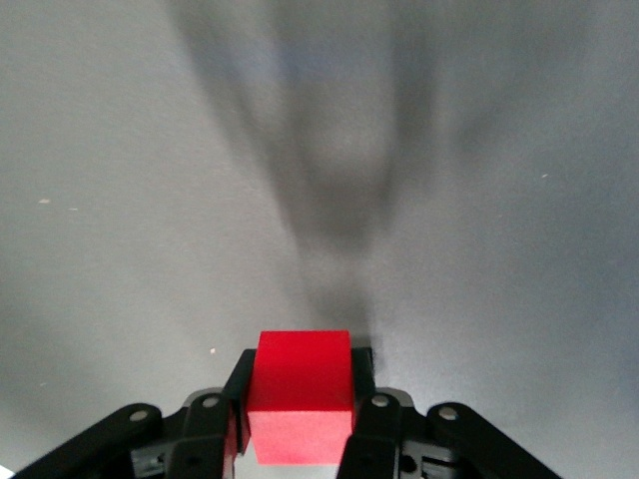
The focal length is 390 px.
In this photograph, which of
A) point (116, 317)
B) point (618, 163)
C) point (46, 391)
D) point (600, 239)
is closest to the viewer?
point (618, 163)

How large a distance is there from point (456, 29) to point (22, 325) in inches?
11.18

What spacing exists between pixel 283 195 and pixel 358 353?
2.95 inches

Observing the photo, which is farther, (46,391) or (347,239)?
(46,391)

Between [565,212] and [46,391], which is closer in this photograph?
[565,212]

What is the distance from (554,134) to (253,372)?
14.6 cm

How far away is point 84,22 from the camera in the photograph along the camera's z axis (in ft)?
0.431

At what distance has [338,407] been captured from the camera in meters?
0.124

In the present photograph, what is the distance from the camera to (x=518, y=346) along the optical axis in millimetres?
231

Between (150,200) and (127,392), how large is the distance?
0.180 m

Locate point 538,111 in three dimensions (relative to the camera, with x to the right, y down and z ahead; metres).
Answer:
(0.082, -0.049, 0.145)

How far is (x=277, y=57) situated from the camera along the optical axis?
0.136m

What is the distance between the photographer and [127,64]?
13.9cm

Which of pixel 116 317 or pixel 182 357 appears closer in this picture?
pixel 116 317

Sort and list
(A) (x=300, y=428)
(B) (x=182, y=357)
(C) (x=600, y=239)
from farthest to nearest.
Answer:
(B) (x=182, y=357) > (C) (x=600, y=239) > (A) (x=300, y=428)

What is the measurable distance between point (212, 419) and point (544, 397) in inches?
9.81

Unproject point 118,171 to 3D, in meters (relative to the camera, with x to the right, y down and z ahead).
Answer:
(-0.089, -0.030, 0.167)

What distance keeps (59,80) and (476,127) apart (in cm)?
16.0

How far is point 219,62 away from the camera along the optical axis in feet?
0.452

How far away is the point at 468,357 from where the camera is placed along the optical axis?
240 mm

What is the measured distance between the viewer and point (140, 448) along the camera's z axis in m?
0.103

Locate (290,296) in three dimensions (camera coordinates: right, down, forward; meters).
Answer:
(-0.018, 0.031, 0.212)

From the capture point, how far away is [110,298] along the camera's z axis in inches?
8.63
